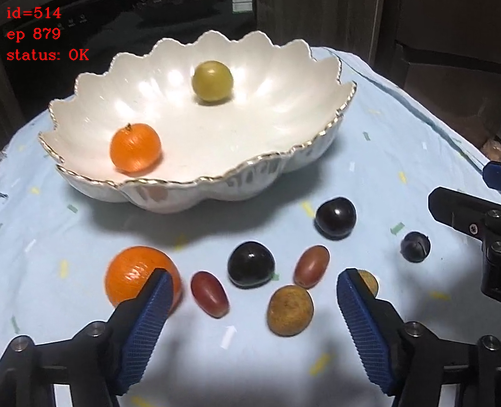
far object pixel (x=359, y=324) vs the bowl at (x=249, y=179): The bowl at (x=249, y=179)
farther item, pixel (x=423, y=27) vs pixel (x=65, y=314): Pixel (x=423, y=27)
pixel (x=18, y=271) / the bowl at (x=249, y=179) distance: 20.0 centimetres
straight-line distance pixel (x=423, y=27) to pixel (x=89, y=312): 79.0 centimetres
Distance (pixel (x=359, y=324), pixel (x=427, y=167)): 20.7 centimetres
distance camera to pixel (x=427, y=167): 23.3 centimetres
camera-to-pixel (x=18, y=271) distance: 17.1 centimetres
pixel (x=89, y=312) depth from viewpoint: 15.6 centimetres
